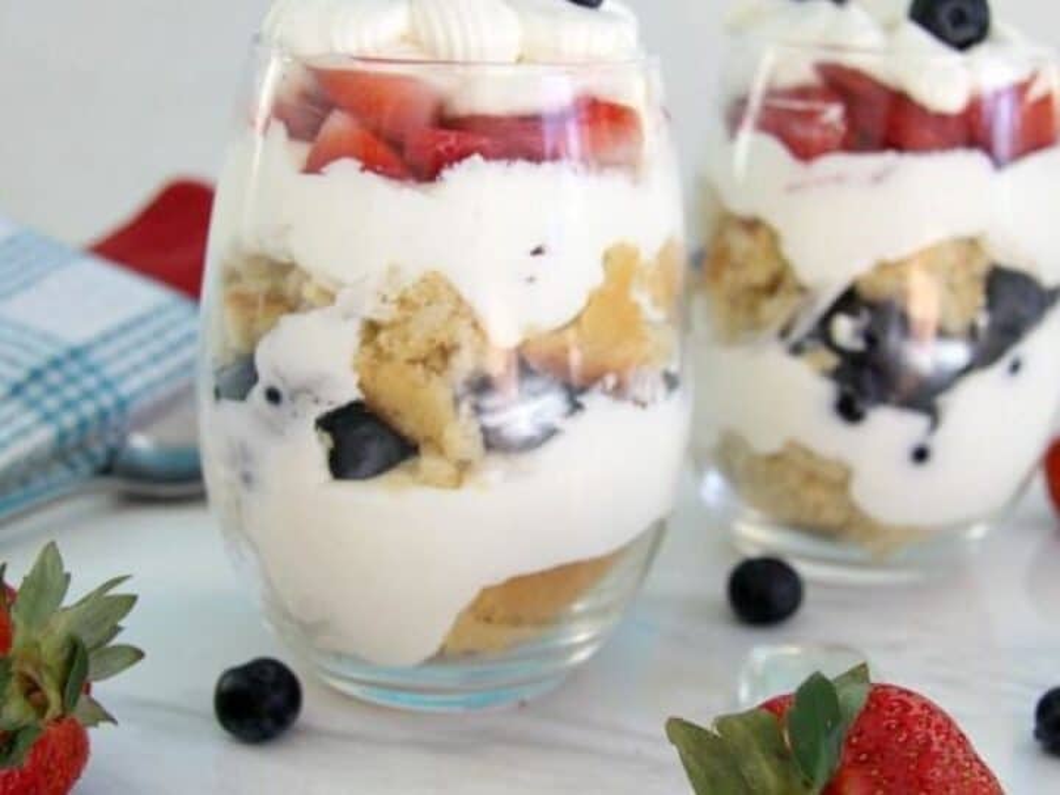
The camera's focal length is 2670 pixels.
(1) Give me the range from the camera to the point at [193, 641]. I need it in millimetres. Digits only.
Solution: 536
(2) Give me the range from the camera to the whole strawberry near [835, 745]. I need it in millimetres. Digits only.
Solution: 401
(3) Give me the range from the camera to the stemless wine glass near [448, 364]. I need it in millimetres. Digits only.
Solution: 461
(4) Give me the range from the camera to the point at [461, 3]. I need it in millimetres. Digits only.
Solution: 463
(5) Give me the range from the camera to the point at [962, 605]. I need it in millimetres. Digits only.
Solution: 572
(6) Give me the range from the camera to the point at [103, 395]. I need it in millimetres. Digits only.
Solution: 638
